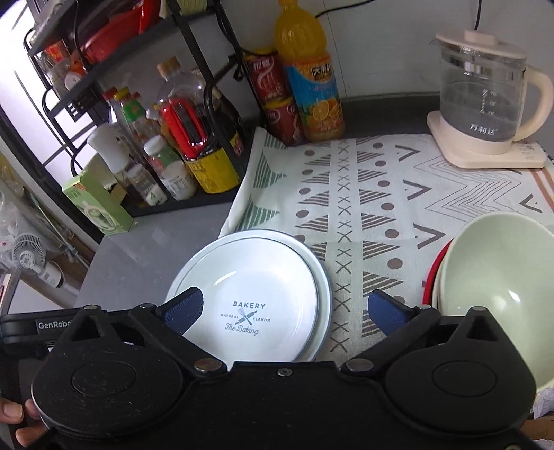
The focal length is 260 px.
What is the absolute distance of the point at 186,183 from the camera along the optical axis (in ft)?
1.469

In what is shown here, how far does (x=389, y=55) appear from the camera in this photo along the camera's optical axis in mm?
373

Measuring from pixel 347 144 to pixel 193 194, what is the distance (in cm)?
29.9

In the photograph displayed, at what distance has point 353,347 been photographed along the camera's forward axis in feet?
0.773

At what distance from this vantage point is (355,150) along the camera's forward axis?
417 millimetres

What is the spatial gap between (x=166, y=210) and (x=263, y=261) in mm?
280

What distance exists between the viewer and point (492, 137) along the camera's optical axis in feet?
0.880

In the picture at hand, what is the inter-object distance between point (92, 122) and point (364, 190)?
760 mm

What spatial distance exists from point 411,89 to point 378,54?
0.101 meters

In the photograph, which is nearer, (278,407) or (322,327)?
(278,407)

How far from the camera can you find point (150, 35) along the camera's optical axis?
22.7cm

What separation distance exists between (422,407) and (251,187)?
0.374 meters

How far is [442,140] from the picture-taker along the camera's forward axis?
0.347m

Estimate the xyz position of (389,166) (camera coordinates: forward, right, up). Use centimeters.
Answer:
(37.2, 16.4, 9.5)

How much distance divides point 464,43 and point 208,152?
402mm

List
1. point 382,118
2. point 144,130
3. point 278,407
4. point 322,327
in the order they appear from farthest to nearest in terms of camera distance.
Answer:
point 382,118 → point 144,130 → point 322,327 → point 278,407

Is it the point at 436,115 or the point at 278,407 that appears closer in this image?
the point at 278,407

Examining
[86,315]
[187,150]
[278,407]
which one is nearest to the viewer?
[278,407]

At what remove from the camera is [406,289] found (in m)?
0.254

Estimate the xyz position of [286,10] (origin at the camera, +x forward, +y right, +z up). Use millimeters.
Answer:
(287, 3, 328)

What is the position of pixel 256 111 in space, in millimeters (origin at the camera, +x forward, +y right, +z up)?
(499, -60, 242)

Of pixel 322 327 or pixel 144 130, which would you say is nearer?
pixel 322 327

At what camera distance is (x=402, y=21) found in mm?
311
